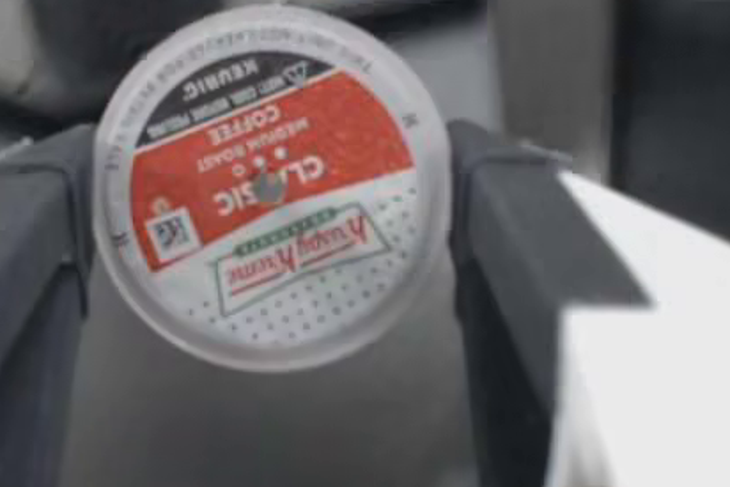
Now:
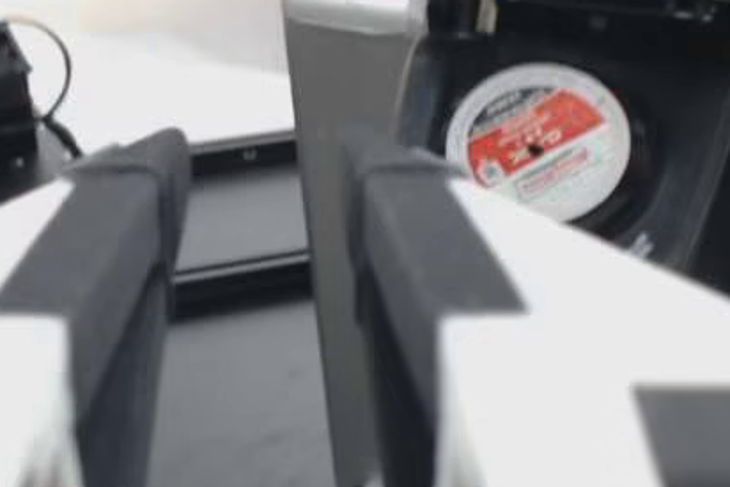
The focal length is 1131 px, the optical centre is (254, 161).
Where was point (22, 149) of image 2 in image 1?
out of view
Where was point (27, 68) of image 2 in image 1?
out of view
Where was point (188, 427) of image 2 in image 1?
hidden
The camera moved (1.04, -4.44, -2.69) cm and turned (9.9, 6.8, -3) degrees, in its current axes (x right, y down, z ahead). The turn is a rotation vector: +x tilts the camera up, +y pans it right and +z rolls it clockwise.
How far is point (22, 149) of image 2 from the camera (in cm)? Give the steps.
Match in image 1: out of view, so can't triangulate
Depth by eye ~ 69.1 cm
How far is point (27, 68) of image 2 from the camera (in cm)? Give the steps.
Match in image 1: out of view, so can't triangulate
Depth by eye ~ 67.0 cm
